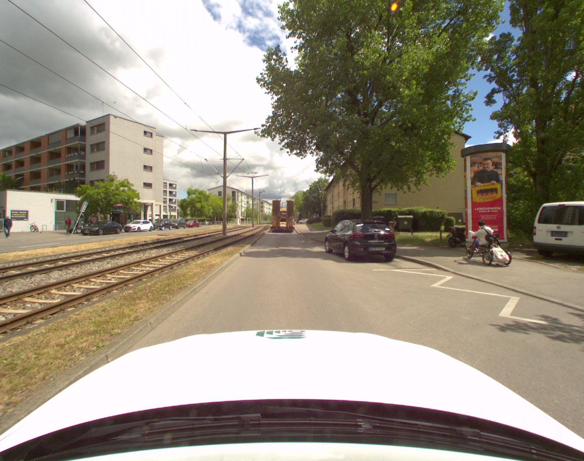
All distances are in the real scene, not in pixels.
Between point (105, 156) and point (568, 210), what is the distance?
4922cm

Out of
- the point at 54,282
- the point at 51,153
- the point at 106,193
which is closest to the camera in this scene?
the point at 54,282

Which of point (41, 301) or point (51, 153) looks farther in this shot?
point (51, 153)

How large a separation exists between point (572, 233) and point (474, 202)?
3.34 metres

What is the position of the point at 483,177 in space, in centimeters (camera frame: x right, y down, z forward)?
(743, -206, 1221)

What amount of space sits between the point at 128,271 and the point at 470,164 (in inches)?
529

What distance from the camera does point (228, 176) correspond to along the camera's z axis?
91.2 feet

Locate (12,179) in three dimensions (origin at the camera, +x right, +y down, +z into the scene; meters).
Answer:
(-54.34, -9.75, 55.62)

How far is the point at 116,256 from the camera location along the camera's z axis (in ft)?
41.9

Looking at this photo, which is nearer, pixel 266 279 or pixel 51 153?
pixel 266 279

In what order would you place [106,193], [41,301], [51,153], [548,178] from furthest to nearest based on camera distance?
[51,153] → [106,193] → [548,178] → [41,301]

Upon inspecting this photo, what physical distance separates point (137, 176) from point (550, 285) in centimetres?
5018

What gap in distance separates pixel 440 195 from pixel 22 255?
3543 cm

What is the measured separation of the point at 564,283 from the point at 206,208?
60.3 metres

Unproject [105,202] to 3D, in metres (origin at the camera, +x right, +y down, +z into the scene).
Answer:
(-21.44, -3.13, 33.56)

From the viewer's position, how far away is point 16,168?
55.6 m

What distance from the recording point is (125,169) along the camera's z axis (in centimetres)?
4426

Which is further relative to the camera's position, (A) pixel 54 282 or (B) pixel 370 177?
(B) pixel 370 177

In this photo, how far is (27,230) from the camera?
36.0 meters

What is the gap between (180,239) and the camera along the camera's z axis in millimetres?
23721

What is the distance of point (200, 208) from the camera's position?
202 feet

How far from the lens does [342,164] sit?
81.8 ft

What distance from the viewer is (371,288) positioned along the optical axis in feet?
21.8
